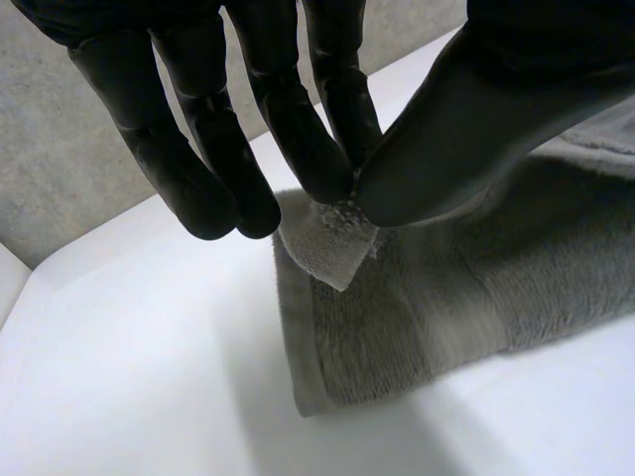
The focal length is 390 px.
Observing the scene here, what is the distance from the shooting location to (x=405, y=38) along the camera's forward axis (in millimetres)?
658

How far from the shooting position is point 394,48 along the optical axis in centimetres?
65.8

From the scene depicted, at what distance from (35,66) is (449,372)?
1.968 feet

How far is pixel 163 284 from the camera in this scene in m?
0.37

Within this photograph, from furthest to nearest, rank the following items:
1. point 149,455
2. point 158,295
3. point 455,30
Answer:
point 455,30 > point 158,295 > point 149,455

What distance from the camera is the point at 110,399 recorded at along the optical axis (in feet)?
0.88

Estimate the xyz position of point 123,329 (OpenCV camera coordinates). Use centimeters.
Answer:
(-16.7, 7.6, 33.2)

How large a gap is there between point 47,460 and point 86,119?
0.45 meters

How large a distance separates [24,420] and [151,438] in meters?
0.14

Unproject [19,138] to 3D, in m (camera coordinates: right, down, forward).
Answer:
(-0.404, -0.139, 0.521)

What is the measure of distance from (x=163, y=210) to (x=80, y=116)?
17.5 cm

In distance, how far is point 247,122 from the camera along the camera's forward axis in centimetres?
62.2

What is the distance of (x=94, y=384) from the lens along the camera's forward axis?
0.947ft

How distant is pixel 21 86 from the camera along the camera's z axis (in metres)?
0.50

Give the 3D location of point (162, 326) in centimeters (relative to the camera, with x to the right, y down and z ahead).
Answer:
(-12.6, 6.9, 31.3)

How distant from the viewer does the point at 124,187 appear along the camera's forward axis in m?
0.60

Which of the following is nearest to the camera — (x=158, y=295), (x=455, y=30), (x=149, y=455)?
(x=149, y=455)

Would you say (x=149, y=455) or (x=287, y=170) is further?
(x=287, y=170)

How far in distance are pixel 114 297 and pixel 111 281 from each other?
38 mm

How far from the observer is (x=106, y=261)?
18.47 inches

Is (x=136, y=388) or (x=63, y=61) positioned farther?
(x=63, y=61)

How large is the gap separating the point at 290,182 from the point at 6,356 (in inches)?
13.53

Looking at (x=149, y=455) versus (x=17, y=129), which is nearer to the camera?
(x=149, y=455)
